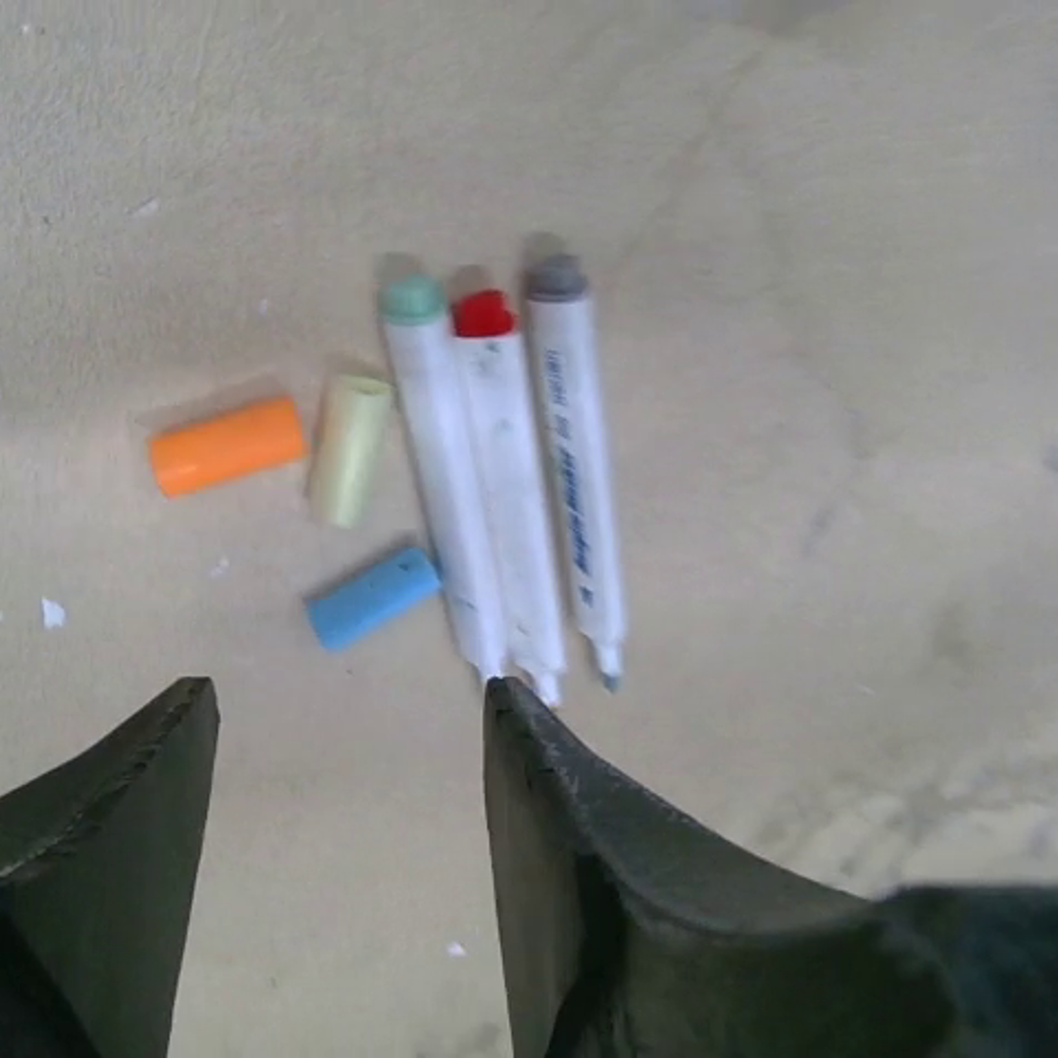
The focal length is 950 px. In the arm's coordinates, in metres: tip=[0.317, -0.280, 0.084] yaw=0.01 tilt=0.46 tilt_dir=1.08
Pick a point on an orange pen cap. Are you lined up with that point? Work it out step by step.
Orange pen cap: pixel (250, 439)
Spot straight below the gripper: (295, 518)
Offset right in the image ≈ -0.010 m
Offset up in the image ≈ 0.023 m
Image right, in the arm's axes = (cos(yaw), sin(yaw)) = (cos(0.01), sin(0.01)) = (1.000, 0.010)
Image up, in the arm's axes = (-sin(yaw), cos(yaw)) = (-0.010, 1.000)
Move = offset right × image right + offset up × image up = -0.010 × (1.000, 0.010) + 0.023 × (-0.010, 1.000) = (-0.010, 0.023) m
Goal = tip + move = (0.317, -0.280) + (-0.010, 0.023) = (0.307, -0.257) m
Distance to move = √((-0.010)² + 0.023²) = 0.025 m
Lined up (within 0.02 m)? 0.025 ≥ 0.02, so no
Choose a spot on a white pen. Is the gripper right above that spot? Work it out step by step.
White pen: pixel (556, 276)
Spot straight below the gripper: (295, 518)
Offset right in the image ≈ 0.053 m
Offset up in the image ≈ 0.051 m
Image right, in the arm's axes = (cos(yaw), sin(yaw)) = (cos(0.01), sin(0.01)) = (1.000, 0.010)
Image up, in the arm's axes = (-sin(yaw), cos(yaw)) = (-0.010, 1.000)
Move = offset right × image right + offset up × image up = 0.053 × (1.000, 0.010) + 0.051 × (-0.010, 1.000) = (0.052, 0.052) m
Goal = tip + move = (0.317, -0.280) + (0.052, 0.052) = (0.369, -0.228) m
Distance to move = √(0.052² + 0.052²) = 0.074 m
Lined up (within 0.02 m)? 0.074 ≥ 0.02, so no
